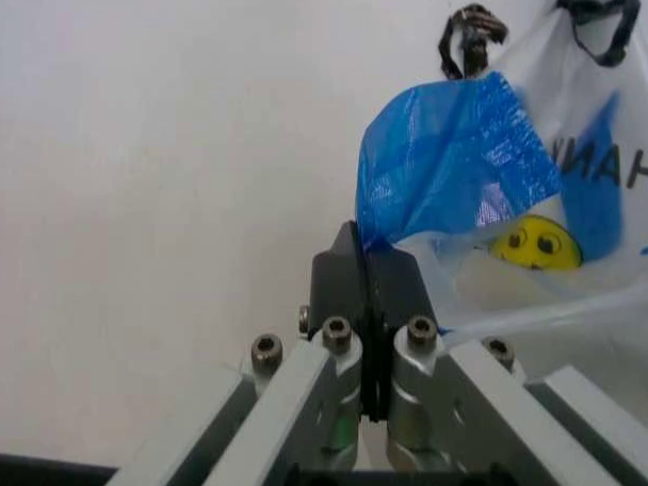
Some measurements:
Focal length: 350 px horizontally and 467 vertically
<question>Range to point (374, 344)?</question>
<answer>Depth: 99 mm.</answer>
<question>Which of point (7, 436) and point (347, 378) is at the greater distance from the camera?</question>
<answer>I'd go with point (7, 436).</answer>
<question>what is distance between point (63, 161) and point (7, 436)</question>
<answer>About 372 mm apart.</answer>
